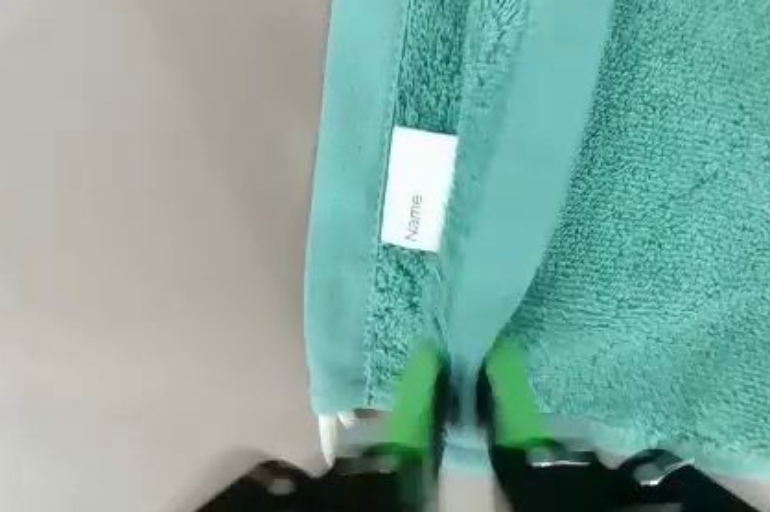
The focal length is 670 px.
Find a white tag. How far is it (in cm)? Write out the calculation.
Location: (419, 185)
Edge pixels: (409, 246), (426, 132)
Size in pixels = √((426 − 409)² + (246 − 132)²) = 115 px
Actual size ≈ 3.1 cm
Depth = focal length × actual size / size in pixels = 670 × 3.1 / 115 = 18.1 cm
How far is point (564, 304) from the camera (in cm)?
16.8
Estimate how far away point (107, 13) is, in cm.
15.6
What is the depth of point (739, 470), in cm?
18.3
